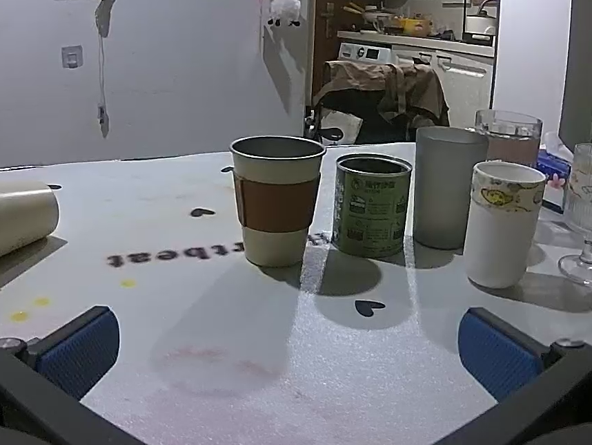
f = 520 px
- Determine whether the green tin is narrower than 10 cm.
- yep
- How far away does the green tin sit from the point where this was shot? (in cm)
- approx. 45.7 cm
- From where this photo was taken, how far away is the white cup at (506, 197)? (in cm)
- approx. 38.4 cm
